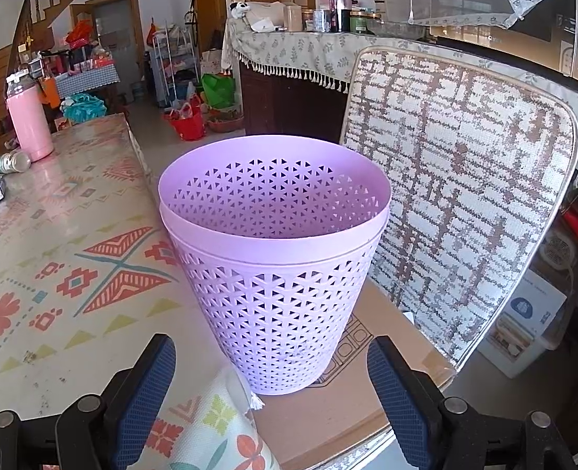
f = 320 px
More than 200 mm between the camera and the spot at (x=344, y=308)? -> yes
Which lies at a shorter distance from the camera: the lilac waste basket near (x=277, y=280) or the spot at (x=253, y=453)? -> the spot at (x=253, y=453)
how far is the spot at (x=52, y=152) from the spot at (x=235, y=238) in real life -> 544 mm
